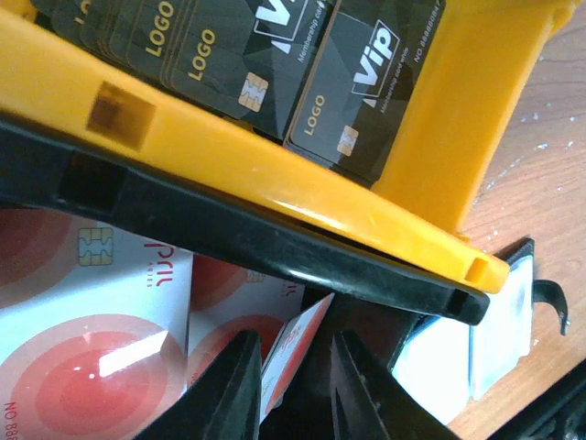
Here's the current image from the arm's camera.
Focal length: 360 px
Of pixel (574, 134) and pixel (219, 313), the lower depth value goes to pixel (219, 313).
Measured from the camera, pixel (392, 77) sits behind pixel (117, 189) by 10 centimetres.
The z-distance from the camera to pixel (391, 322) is 15 centimetres.
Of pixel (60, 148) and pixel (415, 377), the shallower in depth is pixel (60, 148).
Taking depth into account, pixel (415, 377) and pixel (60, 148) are 22 centimetres apart.
